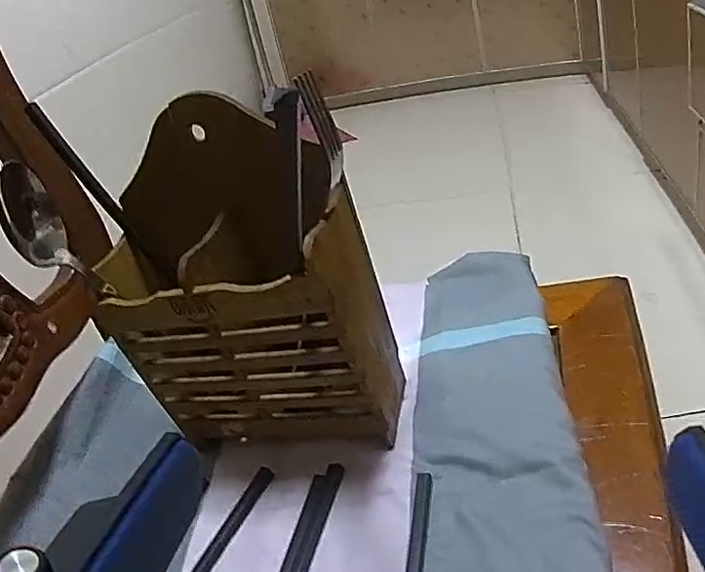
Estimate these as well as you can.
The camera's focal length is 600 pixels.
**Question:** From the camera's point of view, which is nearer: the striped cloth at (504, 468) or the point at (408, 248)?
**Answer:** The striped cloth at (504, 468)

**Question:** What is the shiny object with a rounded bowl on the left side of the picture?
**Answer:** A spoon

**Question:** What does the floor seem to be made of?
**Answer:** Pale tiles

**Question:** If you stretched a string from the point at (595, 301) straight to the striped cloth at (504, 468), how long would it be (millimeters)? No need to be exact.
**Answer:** 154 mm

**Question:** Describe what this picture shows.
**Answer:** A brown slatted utensil holder with a spoon, a fork and dark sticks in it stands on a cloth-covered wooden table, with more dark sticks lying in front and blue gripper fingers at the edges.

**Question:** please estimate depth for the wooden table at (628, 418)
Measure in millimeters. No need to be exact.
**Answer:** 299 mm

